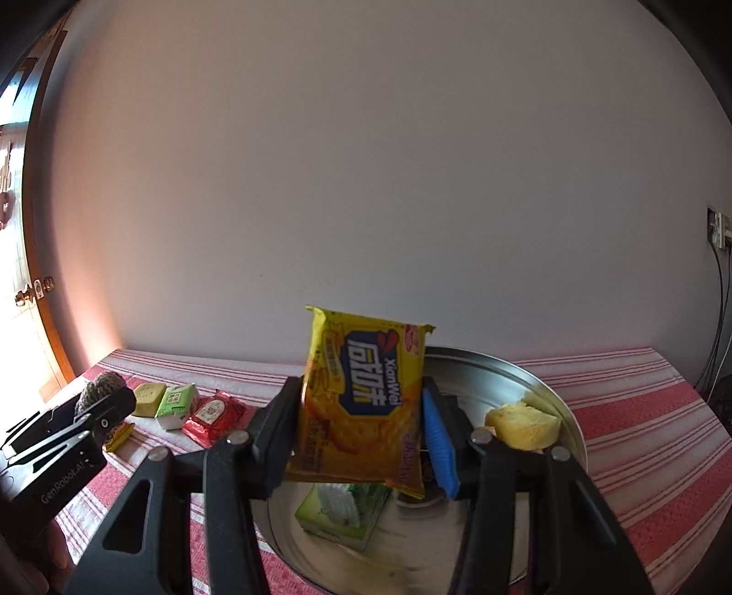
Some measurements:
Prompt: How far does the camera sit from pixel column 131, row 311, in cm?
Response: Pixel column 131, row 311 sits about 45.7 centimetres away.

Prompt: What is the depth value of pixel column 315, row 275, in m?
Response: 0.362 metres, roughly.

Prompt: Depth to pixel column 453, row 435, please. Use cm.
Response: I'd estimate 7.9 centimetres.

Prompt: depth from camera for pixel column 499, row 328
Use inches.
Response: About 13.7 inches.

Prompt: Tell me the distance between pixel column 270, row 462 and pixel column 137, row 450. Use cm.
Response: roughly 30.8 centimetres

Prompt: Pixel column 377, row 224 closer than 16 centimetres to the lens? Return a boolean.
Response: False

